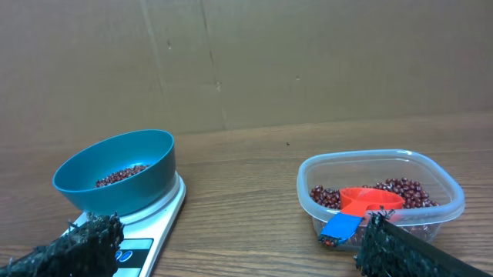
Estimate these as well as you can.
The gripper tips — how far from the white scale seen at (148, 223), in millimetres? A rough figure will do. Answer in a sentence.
Measured from the fingertips, the white scale is 292 mm away.
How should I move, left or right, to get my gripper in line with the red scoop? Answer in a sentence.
Aligning the TCP with the red scoop requires a shift to the right.
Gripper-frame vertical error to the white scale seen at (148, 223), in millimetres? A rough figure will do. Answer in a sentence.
In the gripper's frame, the vertical correction needed to align with the white scale seen at (148, 223) is 179 mm down.
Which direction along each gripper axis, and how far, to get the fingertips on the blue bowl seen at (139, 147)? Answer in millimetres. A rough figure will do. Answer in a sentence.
The TCP reaches the blue bowl seen at (139, 147) after a tool-frame translation of 188 mm to the left, 128 mm down and 321 mm forward.
